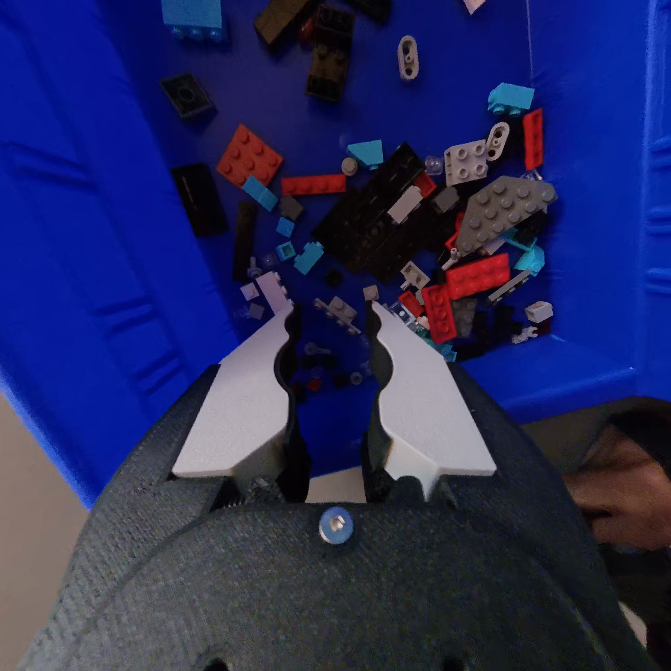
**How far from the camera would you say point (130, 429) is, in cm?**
9.0 centimeters

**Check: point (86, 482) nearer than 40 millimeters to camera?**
nope

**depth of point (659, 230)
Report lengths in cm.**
10.6 centimeters

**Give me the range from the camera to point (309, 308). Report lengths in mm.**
164 millimeters

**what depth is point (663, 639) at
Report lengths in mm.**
139 millimeters

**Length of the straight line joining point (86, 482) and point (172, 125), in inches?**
6.0 inches

